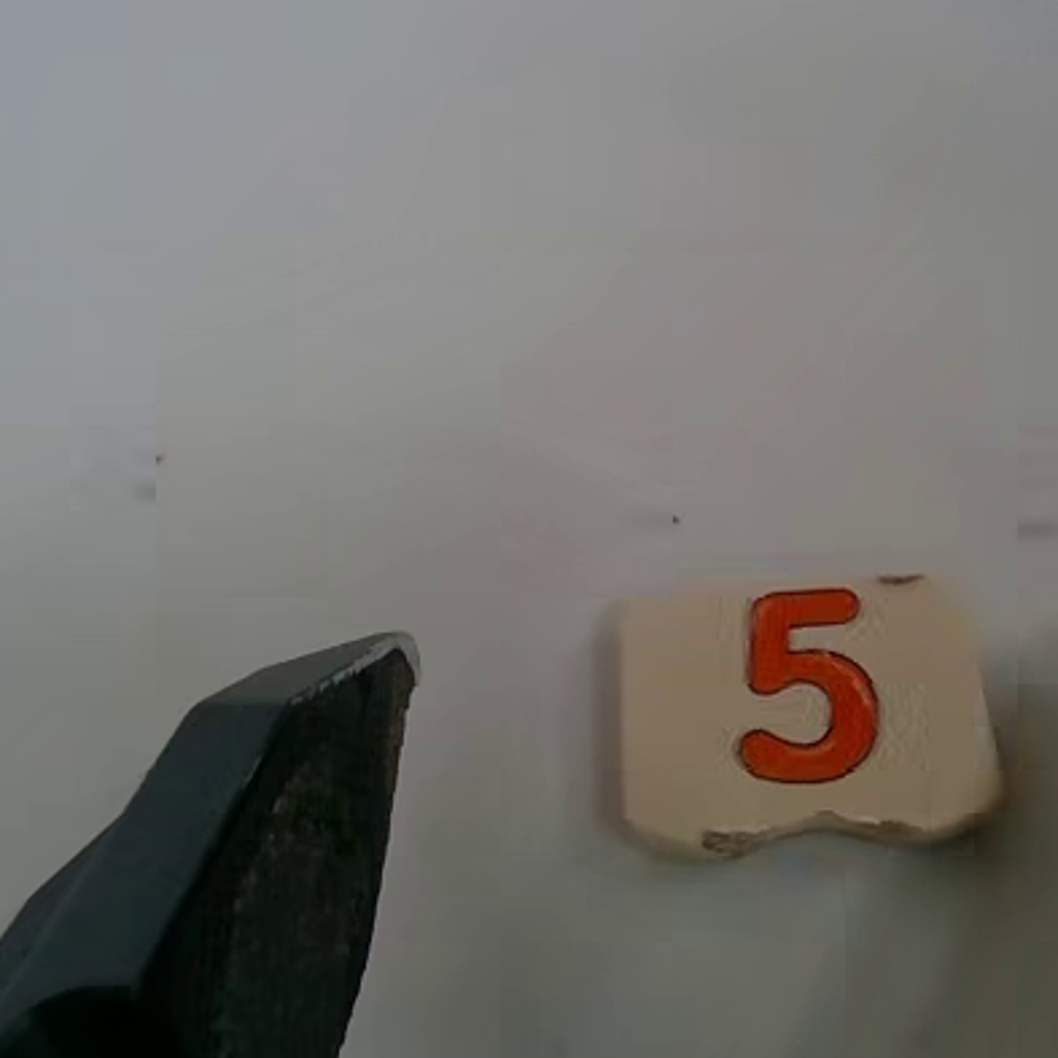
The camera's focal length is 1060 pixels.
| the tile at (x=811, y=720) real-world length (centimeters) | 3.6 |
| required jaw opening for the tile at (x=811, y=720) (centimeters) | 2.5 |
